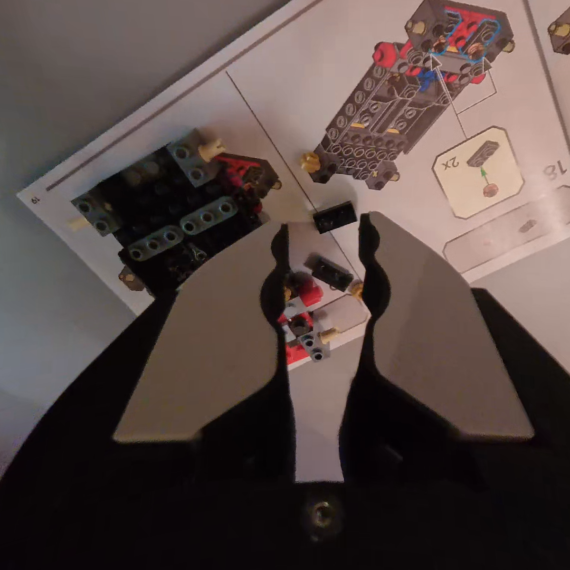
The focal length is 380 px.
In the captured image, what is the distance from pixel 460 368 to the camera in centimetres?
7.2

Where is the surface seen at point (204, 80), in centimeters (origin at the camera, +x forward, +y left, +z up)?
(12.9, 2.7, 7.1)

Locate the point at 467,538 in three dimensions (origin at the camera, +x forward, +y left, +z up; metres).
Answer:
(0.048, -0.023, -0.031)

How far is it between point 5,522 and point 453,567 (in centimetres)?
6.0

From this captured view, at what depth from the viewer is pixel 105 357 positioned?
83 mm

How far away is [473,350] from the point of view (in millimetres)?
75

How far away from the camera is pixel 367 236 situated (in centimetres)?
12.0

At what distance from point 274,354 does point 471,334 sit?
0.136 feet

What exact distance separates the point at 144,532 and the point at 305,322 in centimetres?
11.0

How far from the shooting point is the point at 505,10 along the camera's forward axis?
10.7 cm

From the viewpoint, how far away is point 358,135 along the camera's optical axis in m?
0.132

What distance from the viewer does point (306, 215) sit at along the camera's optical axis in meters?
0.150

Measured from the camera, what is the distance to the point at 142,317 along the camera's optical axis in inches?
3.61

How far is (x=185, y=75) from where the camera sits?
13.0cm

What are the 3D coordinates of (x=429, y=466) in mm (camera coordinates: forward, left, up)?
(62, -24, -29)
